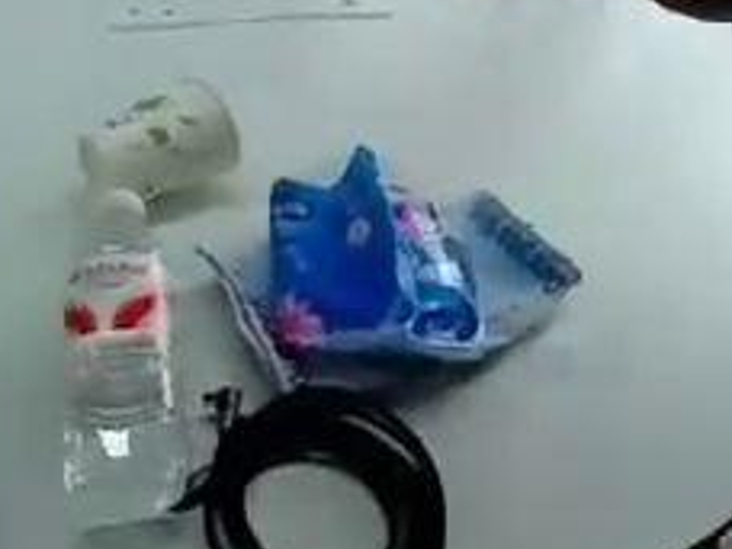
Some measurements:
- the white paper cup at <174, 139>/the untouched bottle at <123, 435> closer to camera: untouched bottle
